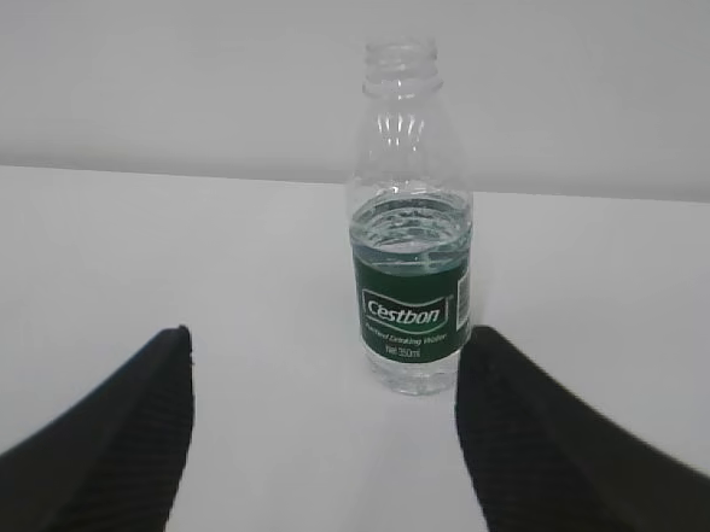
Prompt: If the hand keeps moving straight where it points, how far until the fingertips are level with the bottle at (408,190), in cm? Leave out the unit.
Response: 14.5

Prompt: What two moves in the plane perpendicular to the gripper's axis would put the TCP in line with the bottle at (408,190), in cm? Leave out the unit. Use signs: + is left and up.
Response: [-4.2, -2.1]

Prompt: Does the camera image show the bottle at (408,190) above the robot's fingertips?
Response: yes

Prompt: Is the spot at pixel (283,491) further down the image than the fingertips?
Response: yes

